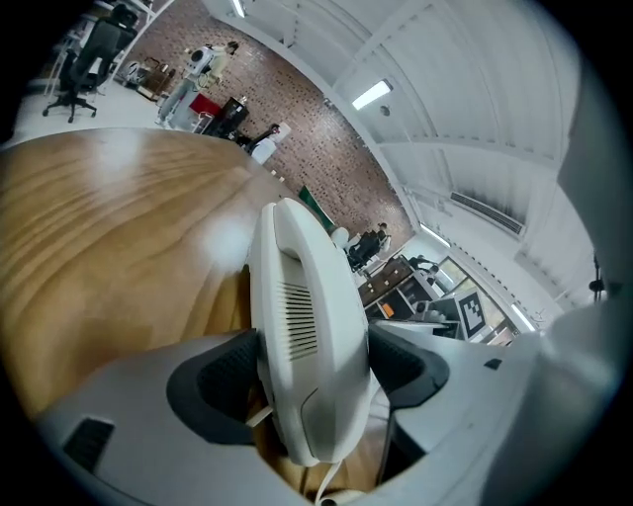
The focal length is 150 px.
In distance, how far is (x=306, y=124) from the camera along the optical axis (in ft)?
8.421

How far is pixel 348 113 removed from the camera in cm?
251.2

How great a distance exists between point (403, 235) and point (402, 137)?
319.8cm

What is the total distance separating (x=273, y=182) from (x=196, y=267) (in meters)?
0.542

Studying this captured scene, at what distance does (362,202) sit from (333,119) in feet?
6.984

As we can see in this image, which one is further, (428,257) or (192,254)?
(428,257)

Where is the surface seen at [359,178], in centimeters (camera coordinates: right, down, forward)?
(108.4, -179.1, 340.3)

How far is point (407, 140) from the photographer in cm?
210.6

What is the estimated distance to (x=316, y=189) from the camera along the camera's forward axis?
3398mm

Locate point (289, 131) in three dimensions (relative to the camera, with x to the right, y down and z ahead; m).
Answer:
(-0.504, -2.266, 2.377)

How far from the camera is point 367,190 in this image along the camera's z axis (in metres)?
3.601

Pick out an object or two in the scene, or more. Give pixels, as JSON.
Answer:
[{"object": "handset", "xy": [336, 336]}]

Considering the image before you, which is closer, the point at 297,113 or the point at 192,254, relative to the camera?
the point at 192,254

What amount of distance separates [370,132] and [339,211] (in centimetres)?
209.1

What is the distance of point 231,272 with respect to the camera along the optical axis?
0.138m

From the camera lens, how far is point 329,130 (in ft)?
8.906

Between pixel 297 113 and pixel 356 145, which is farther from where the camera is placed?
pixel 356 145

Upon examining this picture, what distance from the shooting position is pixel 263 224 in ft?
0.431
